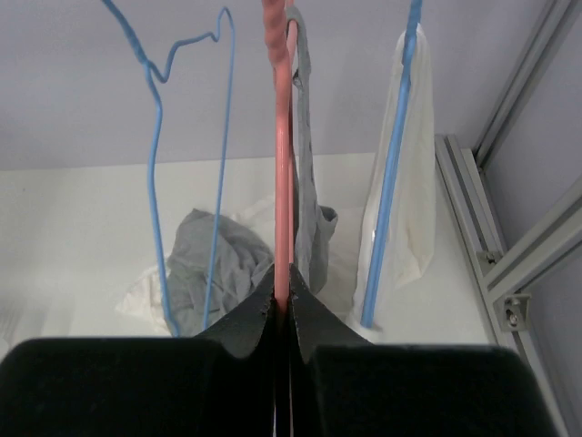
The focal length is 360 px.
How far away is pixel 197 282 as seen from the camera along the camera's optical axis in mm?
560

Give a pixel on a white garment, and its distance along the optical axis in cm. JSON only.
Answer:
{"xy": [414, 182], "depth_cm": 44.8}

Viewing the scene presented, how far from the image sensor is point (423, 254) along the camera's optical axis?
54.4 centimetres

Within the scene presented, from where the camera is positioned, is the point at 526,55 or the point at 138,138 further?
the point at 138,138

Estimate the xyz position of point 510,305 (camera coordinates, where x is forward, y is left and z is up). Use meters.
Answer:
(0.479, -0.298, -0.114)

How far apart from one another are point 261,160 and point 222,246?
0.753 feet

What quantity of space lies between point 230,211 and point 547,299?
0.51 meters

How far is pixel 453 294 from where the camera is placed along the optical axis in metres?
0.55

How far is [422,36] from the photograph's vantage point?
0.32m

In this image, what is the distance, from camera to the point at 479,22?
1.599 feet

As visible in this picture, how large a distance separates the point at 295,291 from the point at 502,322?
0.48m

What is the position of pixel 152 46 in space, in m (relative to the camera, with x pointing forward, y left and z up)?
(0.523, 0.205, 0.258)

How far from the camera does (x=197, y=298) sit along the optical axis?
543mm

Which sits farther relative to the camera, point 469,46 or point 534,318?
point 469,46

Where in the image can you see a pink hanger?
[283, 137]

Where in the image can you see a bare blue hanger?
(152, 182)

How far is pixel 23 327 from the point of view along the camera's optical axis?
589 millimetres

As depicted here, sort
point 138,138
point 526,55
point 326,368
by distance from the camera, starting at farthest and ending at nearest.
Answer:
point 138,138 > point 526,55 > point 326,368

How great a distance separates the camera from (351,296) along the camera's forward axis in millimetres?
551

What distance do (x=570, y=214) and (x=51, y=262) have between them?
2.554 ft
